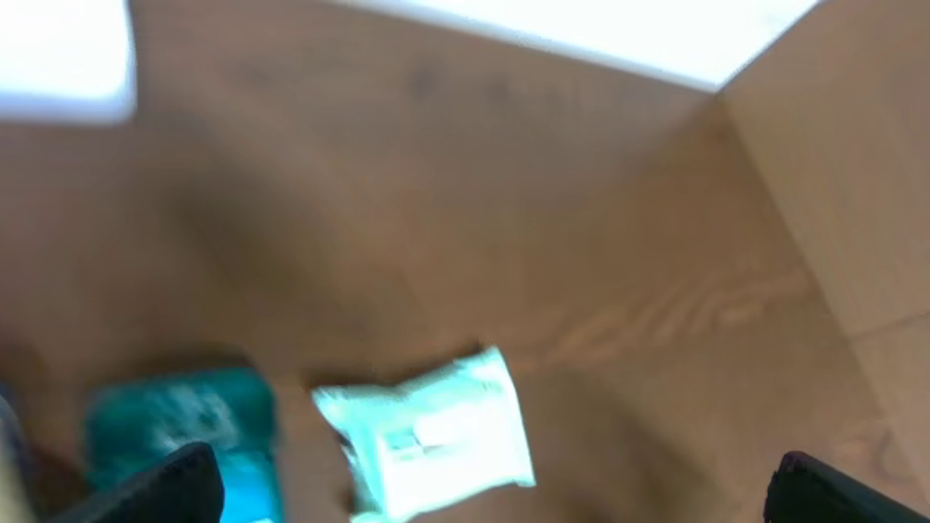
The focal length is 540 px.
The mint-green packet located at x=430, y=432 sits 21.1 cm from the gripper's fingertips.
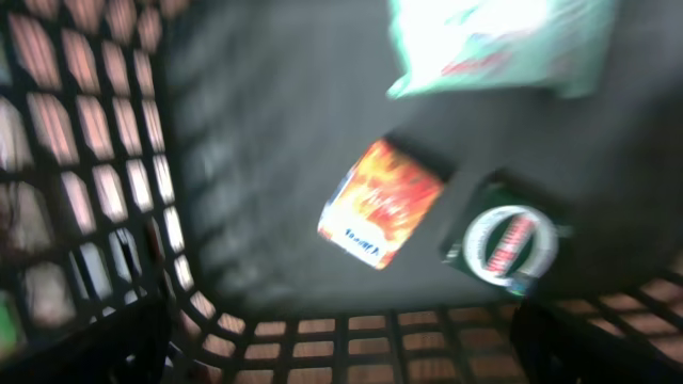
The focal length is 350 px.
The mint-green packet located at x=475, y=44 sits 18.9 cm from the gripper's fingertips.
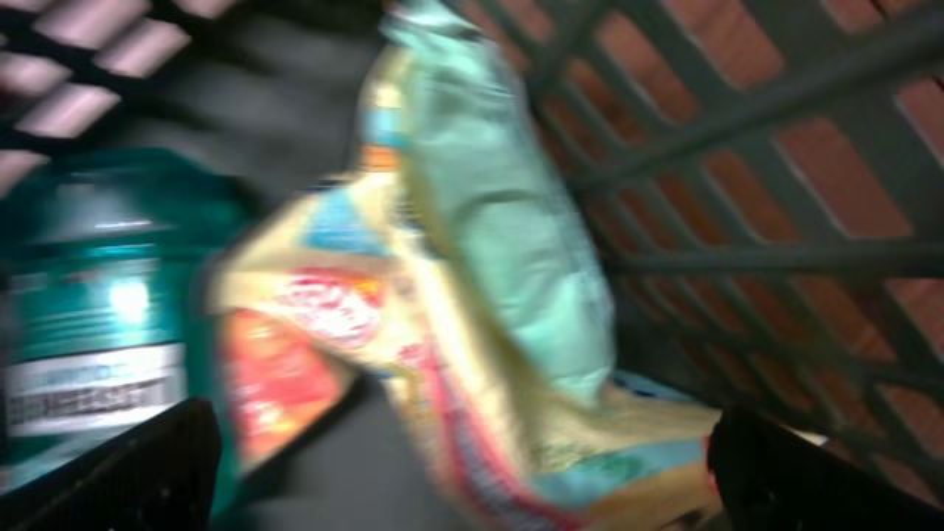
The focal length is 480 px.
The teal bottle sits 15.3 cm from the gripper's fingertips.
